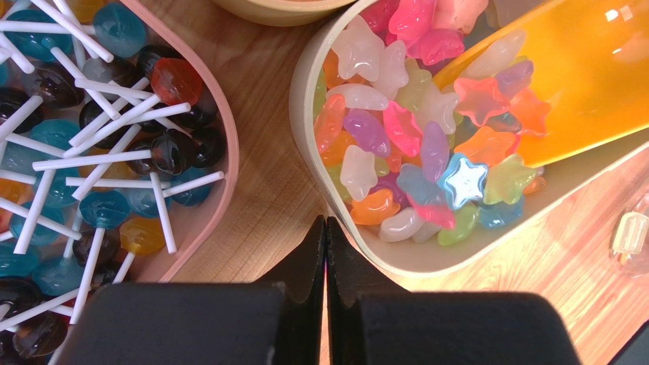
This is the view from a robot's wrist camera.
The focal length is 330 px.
- depth of the oval cream tray at (427, 258)
Measure in centimeters.
- It's about 14 cm away.
- Say the depth of the spot at (462, 203). Measure in centimeters.
- The camera is 13 cm from the spot at (462, 203).
- What's the depth to the spot at (258, 90)? Measure in centimeters.
- 13 cm from the camera.
- is the spot at (356, 191) further away than 30 cm from cam
Write 1 for yes and 0 for no.
- 0
- what is distance of the spot at (385, 158) to the camera
Measure in centimeters.
- Roughly 13 cm.
- Tell me: the spot at (446, 16) or the spot at (177, 83), which is nearer the camera?
- It looks like the spot at (177, 83) is nearer.
- Camera-to-spot at (105, 225) range? Measure in centimeters.
- Around 11 cm.
